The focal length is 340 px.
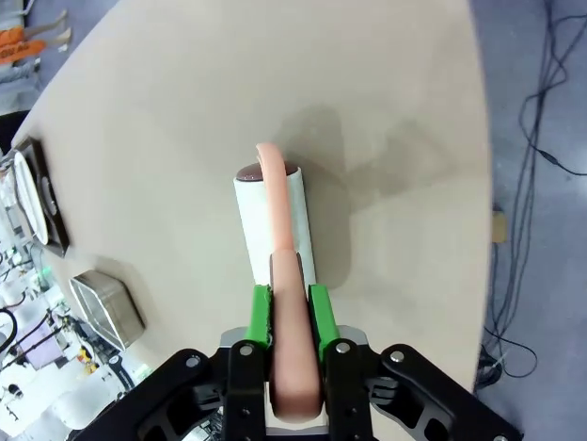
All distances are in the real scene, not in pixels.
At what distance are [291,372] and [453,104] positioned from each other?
15.7 centimetres

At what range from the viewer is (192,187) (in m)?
0.317

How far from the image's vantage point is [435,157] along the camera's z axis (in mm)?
185

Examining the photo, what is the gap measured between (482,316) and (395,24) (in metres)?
0.193

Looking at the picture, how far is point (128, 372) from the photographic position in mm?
919

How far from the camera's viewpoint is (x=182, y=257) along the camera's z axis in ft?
1.226

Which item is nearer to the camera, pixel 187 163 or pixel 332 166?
pixel 332 166

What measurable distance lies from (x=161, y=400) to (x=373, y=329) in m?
0.206

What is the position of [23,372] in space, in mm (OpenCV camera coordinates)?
(-2608, 1446, 2289)

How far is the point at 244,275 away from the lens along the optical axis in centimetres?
32.2

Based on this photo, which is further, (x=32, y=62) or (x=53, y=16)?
(x=32, y=62)

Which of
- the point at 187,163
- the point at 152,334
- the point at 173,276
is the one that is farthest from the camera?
the point at 152,334

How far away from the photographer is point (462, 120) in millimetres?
167

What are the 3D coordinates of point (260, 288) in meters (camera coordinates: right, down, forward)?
(-0.015, 0.030, 0.146)

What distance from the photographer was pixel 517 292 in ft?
3.309

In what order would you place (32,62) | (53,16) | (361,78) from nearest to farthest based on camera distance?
(361,78)
(53,16)
(32,62)

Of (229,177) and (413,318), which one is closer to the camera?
(413,318)

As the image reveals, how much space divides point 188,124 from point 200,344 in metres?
0.298

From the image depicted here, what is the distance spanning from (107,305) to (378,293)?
0.435 metres

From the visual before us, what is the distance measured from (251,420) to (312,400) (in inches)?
1.22

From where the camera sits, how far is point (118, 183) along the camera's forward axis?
40.5 centimetres

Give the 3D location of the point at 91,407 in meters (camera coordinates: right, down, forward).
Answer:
(-0.604, 0.553, 0.782)

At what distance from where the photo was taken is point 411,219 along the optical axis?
0.680 ft
